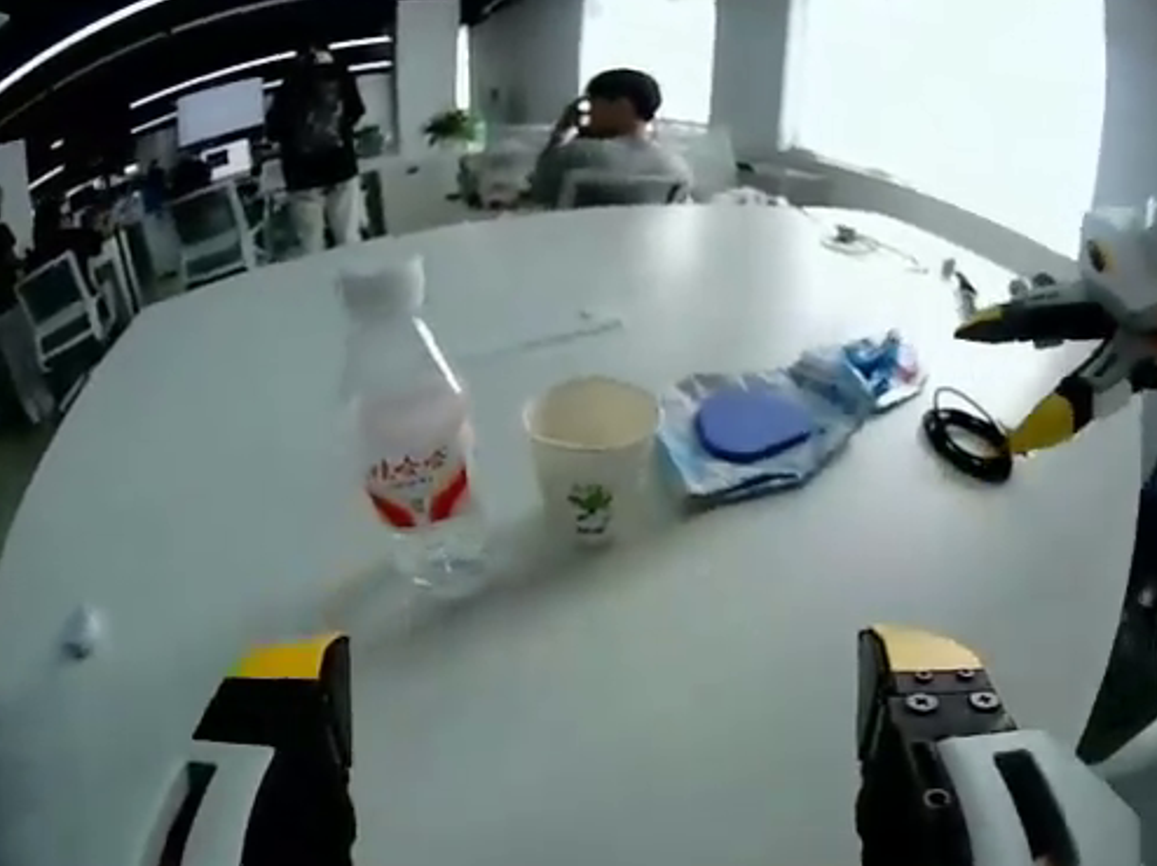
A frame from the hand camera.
camera-nearest of the white paper cup and the bottle: bottle
grip width for the white paper cup (cm): 5.7
the white paper cup major axis length (cm): 9.6
lens-to-blue disc distance (cm): 36.8
